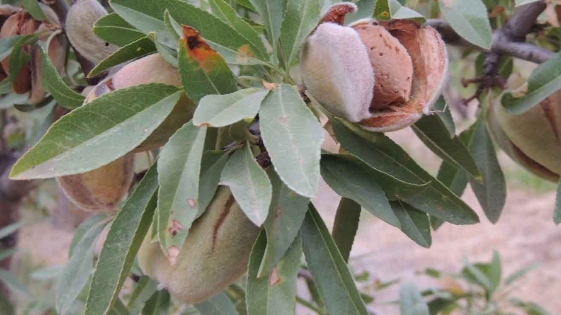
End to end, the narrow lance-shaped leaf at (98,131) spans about 0.06 metres.
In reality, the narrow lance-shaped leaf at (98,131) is 0.02 metres wide.
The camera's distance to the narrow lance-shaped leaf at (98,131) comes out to 0.28 metres.
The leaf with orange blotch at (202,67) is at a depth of 0.28 metres.
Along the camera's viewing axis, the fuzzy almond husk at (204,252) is 0.29 metres out.
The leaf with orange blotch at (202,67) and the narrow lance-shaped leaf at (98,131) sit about 0.04 metres from each other.
